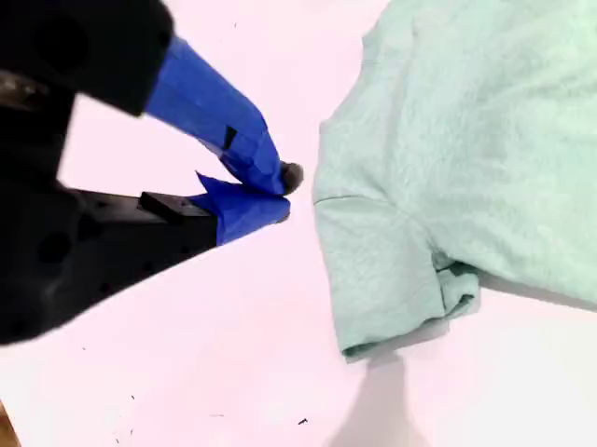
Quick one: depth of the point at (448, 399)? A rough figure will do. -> about 13 centimeters
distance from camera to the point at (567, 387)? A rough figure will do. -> about 11 centimeters
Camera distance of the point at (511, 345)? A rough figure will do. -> about 12 centimeters
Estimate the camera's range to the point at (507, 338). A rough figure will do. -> about 13 centimeters
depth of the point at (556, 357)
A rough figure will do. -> about 12 centimeters
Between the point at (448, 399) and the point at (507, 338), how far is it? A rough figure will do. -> about 3 centimeters
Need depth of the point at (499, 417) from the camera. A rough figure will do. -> about 12 centimeters
